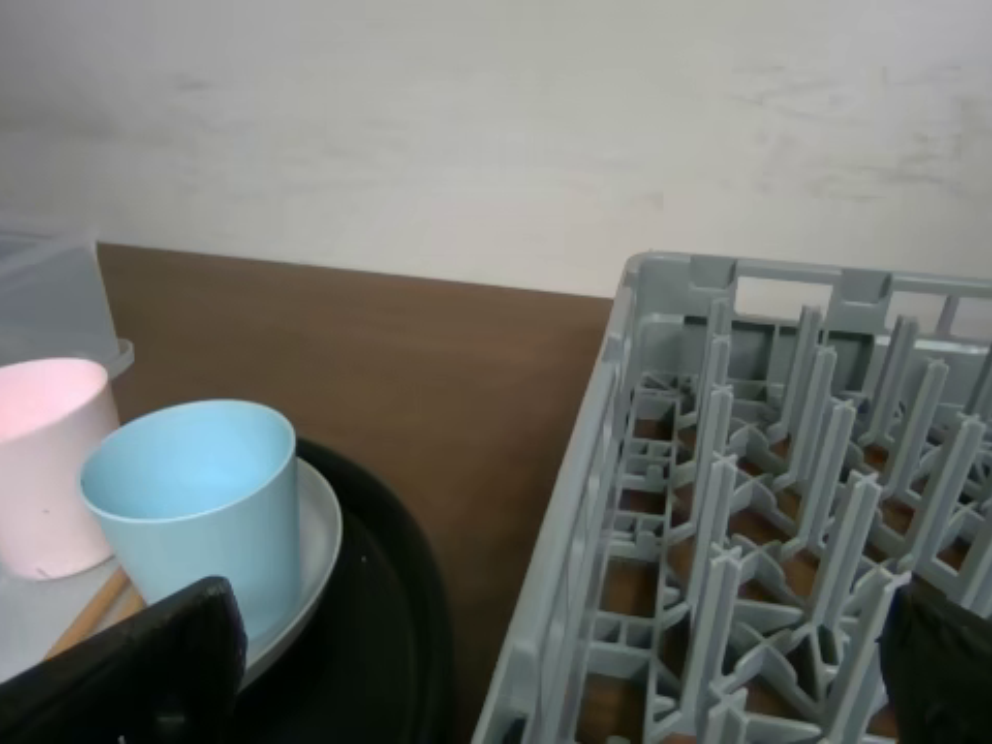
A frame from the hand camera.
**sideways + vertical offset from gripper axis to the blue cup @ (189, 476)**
Left by 16.1 cm / down by 9.0 cm

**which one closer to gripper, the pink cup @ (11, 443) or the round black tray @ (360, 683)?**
The round black tray

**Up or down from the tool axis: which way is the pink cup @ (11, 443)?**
Down

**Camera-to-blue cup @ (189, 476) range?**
28.9 cm

